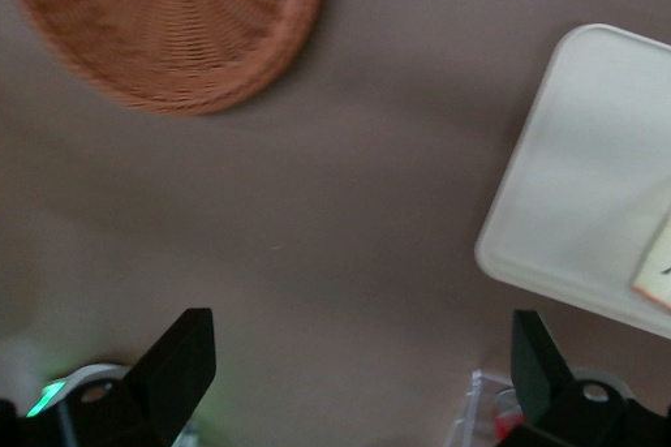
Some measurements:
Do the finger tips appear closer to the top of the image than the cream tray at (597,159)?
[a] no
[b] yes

[a]

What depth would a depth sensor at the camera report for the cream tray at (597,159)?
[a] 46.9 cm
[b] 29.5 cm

[a]

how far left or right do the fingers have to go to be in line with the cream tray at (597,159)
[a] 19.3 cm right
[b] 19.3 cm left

[a]

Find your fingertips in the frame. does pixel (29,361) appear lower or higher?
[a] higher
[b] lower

[b]

